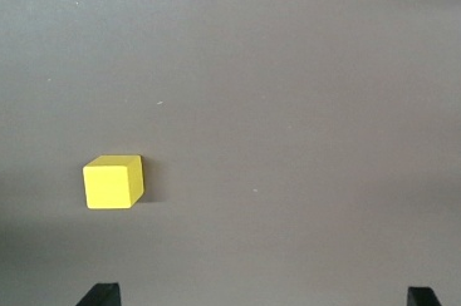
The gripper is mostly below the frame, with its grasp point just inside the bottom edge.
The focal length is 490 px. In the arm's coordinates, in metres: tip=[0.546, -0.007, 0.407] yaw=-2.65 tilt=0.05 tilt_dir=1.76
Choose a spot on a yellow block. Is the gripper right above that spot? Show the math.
Yellow block: at (112, 177)
Where the gripper would land: (293, 115)
Offset right in the picture ≈ -0.198 m
Offset up in the picture ≈ -0.060 m
Picture right, in the arm's axes = (cos(yaw), sin(yaw)) = (cos(-2.65), sin(-2.65)) = (-0.882, -0.472)
Picture up, in the arm's axes = (-sin(yaw), cos(yaw)) = (0.472, -0.882)
Move = offset right * picture right + offset up * picture up = -0.198 * (-0.882, -0.472) + (-0.060) * (0.472, -0.882) = (0.146, 0.146) m
Target = tip + move = (0.546, -0.007) + (0.146, 0.146) = (0.692, 0.139) m
Distance to move = sqrt(0.146^2 + 0.146^2) = 0.206 m
Lined up (within 0.02 m)? 0.206 >= 0.02, so no
